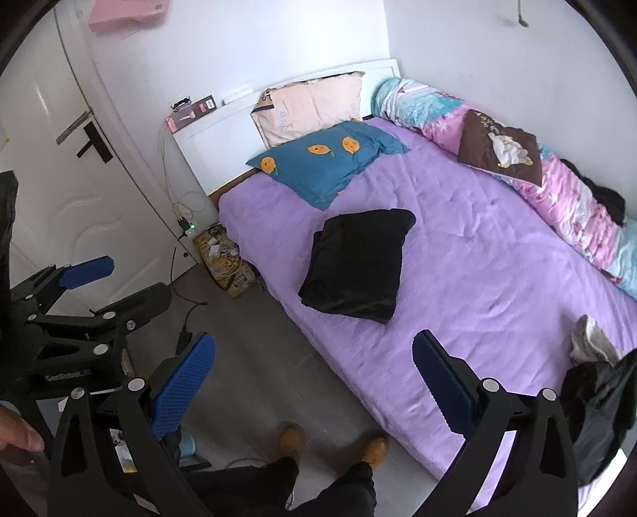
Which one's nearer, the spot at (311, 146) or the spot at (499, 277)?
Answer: spot at (499, 277)
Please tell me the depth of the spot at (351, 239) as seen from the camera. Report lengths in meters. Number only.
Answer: 0.733
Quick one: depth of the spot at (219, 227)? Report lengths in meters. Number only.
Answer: 1.340
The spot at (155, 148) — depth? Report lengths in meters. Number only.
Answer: 0.859
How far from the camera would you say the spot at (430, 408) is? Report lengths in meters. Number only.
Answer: 0.498
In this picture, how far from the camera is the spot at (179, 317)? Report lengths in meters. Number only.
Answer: 1.335
